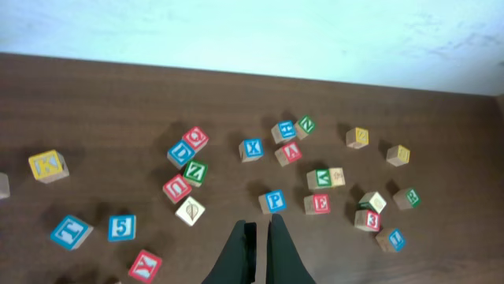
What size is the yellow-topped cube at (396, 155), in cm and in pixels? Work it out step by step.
Real size ≈ 4.4 cm
Endpoints: (387, 155), (409, 155)
Size in the image = 409 − 387 = 22 px
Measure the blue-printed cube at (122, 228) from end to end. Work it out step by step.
Real size ≈ 3.3 cm
Endpoints: (109, 228), (135, 228)
Size in the image = 135 − 109 = 26 px
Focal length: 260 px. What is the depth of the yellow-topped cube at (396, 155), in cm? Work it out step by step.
Depth = focal length × real size / size in the image = 260 × 4.4 / 22 = 52.0 cm
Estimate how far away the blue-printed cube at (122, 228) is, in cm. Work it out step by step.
Depth = focal length × real size / size in the image = 260 × 3.3 / 26 = 33.0 cm
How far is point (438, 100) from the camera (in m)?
0.692
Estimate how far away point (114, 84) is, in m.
0.422
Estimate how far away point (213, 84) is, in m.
0.481
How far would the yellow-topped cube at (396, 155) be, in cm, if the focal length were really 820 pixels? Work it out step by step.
Depth = focal length × real size / size in the image = 820 × 4.4 / 22 = 164.0 cm
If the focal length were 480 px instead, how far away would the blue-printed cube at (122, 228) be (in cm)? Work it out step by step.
Depth = focal length × real size / size in the image = 480 × 3.3 / 26 = 60.9 cm
